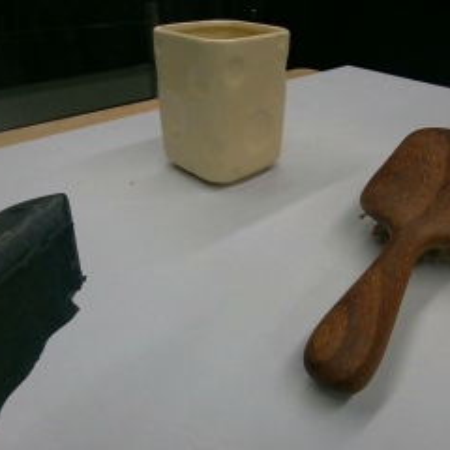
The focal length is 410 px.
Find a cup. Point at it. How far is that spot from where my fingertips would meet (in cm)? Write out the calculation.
Where the fingertips would meet: at (287, 232), depth ≈ 11.2 cm
Cup: at (220, 57), depth ≈ 26.6 cm
Forward = object depth - fingertip depth = 26.6 - 11.2 = 15.4 cm
Right of the fingertips ≈ -3.0 cm
Down from the fingertips ≈ -11.2 cm
Straight-line distance = √(forward² + right² + down²) = √(15.4² + (-3.0)² + (-11.2)²) = 19.3 cm
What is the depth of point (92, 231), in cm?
27.0
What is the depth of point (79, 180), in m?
0.330
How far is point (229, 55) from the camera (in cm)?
26.7
